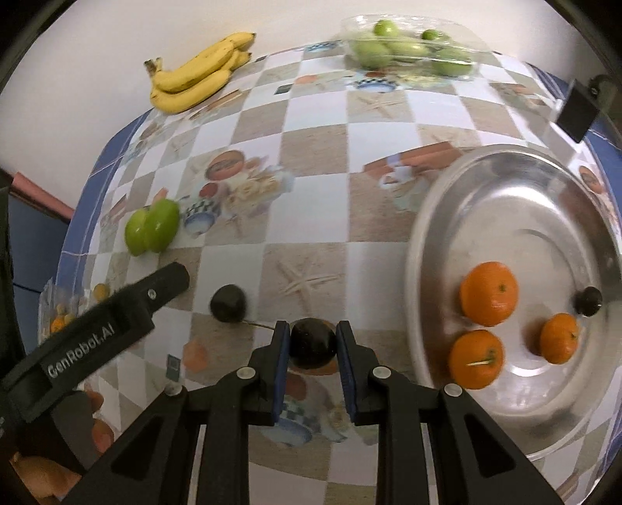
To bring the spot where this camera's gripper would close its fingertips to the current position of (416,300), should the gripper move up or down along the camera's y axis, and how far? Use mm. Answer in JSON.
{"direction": "up", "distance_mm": 18}

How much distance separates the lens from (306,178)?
196mm

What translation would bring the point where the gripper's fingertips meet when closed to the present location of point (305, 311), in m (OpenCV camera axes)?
(-0.004, -0.005, 0.038)

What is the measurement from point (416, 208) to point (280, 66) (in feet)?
1.05

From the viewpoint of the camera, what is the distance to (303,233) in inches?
7.21

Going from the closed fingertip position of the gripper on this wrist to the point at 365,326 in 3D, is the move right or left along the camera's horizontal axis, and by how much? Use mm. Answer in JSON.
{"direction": "right", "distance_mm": 36}

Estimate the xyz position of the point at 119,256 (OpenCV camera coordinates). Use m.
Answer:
(-0.265, -0.015, 0.253)

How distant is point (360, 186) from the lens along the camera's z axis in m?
0.18

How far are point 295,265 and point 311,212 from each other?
0.146ft

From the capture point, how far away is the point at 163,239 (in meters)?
0.21

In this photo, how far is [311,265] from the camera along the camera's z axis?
0.17 metres

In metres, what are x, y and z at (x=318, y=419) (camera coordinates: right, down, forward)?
(0.006, 0.106, 0.142)

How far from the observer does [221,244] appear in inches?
8.01

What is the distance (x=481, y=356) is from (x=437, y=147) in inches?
6.79

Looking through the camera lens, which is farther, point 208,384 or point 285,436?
point 208,384

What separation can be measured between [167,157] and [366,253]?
12.14 inches

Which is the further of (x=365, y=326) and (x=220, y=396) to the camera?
(x=365, y=326)

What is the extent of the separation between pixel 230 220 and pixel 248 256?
0.04 metres

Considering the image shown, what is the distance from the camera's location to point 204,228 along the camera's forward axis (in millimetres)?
214

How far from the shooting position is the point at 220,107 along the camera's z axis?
0.27 meters

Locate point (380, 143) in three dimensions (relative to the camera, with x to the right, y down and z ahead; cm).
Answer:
(6.2, -11.0, 18.5)

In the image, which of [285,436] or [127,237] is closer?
[285,436]

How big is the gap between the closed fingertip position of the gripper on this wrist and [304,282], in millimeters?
51

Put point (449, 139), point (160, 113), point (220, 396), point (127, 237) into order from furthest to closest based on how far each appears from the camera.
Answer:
point (160, 113) → point (127, 237) → point (449, 139) → point (220, 396)

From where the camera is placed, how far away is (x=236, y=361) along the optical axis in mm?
170

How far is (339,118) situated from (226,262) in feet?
0.58

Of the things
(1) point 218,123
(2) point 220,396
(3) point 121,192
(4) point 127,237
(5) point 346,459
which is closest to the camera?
(2) point 220,396
